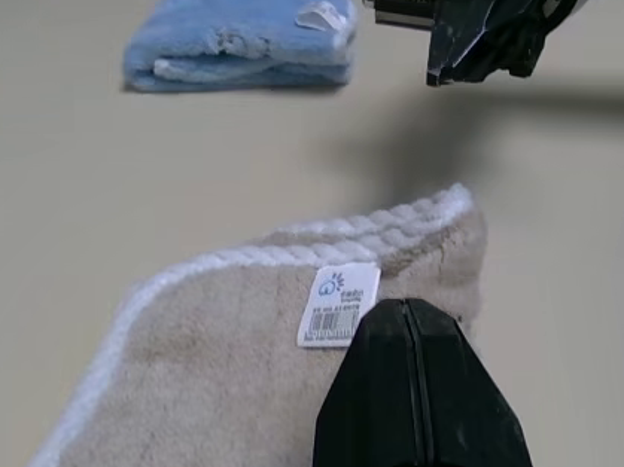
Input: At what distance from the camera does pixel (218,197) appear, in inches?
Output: It's roughly 13.4 inches from the lens.
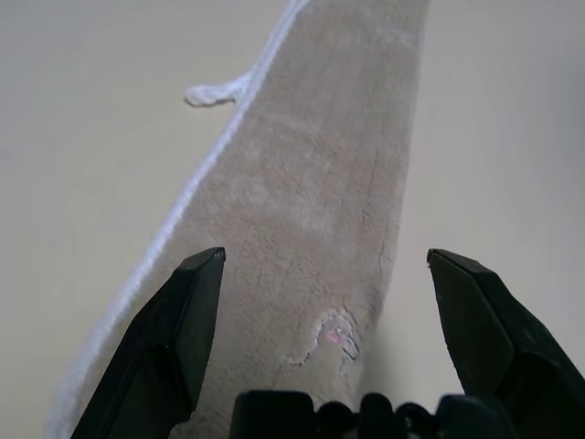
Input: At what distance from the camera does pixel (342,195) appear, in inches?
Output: It's roughly 8.3 inches from the lens.
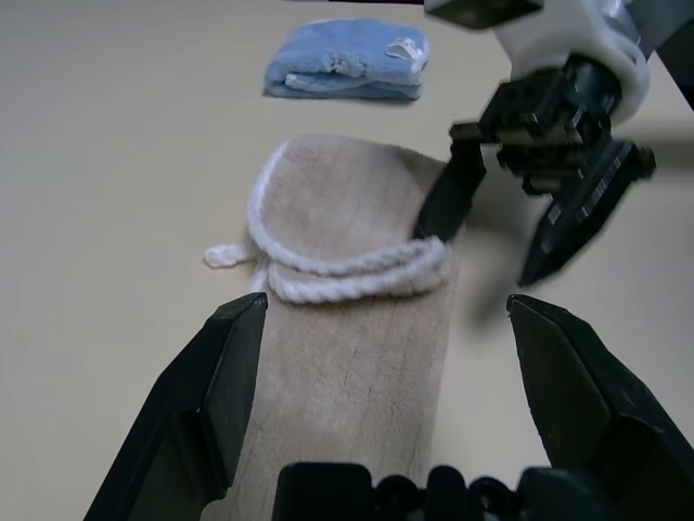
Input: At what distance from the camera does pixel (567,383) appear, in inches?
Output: It's roughly 3.5 inches from the lens.
